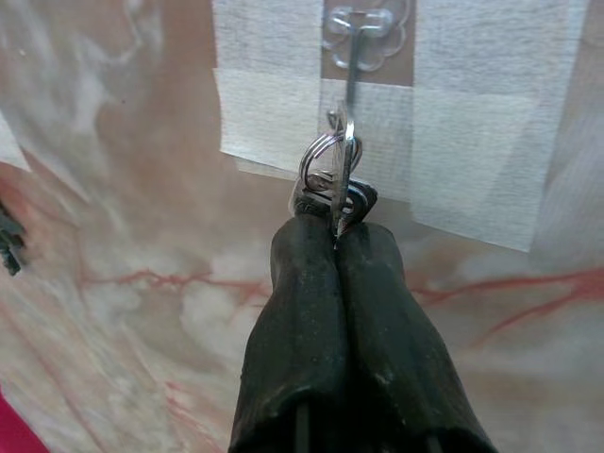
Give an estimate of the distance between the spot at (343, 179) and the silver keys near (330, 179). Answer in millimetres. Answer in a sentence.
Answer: A string stretched from the spot at (343, 179) to the silver keys near (330, 179) would measure 10 millimetres.
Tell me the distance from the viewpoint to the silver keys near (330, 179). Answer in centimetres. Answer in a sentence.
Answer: The range from the camera to the silver keys near (330, 179) is 11 centimetres.
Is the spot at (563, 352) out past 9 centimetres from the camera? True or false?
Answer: True.
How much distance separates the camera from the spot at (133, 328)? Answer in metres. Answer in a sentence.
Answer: The spot at (133, 328) sits 0.24 metres from the camera.
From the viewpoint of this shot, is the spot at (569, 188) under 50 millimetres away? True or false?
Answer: False.
